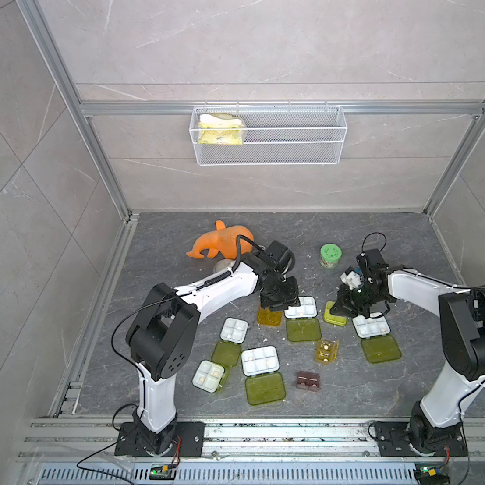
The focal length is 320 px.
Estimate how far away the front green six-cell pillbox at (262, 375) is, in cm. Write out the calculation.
Actual size ≈ 9.0 cm
Endpoints: (246, 379), (279, 371)
Apparent size = sqrt((279 - 246)^2 + (379 - 371)^2) = 34 px
Distance from the camera = focal length * actual size / apparent size = 320 * 9.0 / 34 = 84.7 cm
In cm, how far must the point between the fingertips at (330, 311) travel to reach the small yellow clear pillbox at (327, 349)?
11.0
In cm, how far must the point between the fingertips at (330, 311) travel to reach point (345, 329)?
6.6
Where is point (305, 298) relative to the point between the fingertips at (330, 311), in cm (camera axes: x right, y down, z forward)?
-6.8, -3.2, 4.3
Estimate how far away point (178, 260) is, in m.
1.090
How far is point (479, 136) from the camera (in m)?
0.995
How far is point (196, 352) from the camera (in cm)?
88.2
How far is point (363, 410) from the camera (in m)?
0.797
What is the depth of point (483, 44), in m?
0.821
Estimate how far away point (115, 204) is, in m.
1.205
